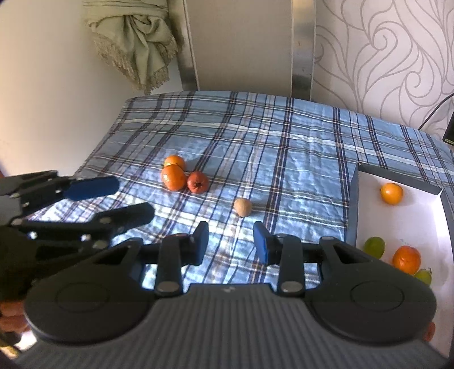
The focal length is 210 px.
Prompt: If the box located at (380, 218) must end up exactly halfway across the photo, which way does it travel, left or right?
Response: left

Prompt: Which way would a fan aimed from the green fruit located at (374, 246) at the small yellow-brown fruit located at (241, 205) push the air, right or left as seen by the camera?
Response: left

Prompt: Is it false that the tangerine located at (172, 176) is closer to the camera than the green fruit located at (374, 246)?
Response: yes

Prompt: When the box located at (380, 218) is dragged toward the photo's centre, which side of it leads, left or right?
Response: left

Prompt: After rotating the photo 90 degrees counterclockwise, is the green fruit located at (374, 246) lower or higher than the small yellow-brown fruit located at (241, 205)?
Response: higher

